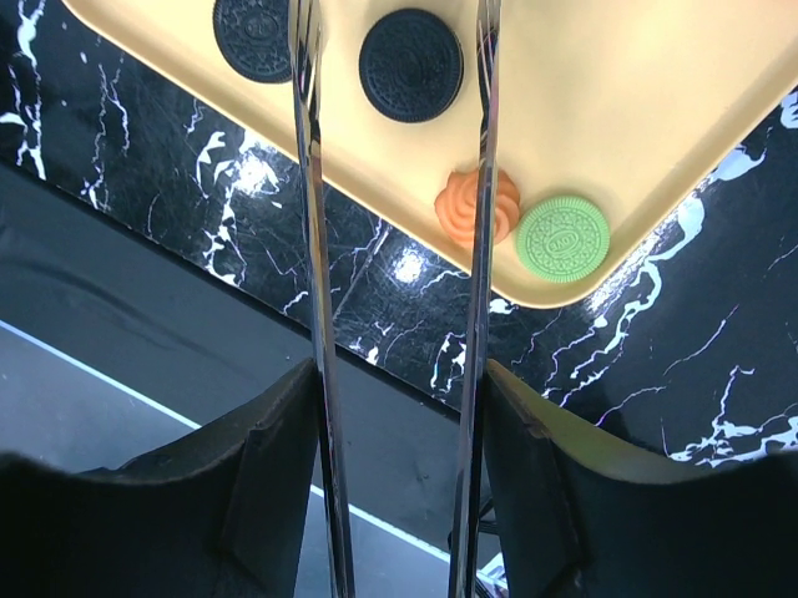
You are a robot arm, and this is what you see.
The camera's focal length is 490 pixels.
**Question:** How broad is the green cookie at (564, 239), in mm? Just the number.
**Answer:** 44

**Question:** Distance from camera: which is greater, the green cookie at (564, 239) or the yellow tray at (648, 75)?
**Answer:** green cookie

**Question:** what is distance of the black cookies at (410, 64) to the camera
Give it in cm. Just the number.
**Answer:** 21.3

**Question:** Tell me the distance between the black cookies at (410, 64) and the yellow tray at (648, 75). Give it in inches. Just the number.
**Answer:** 4.0

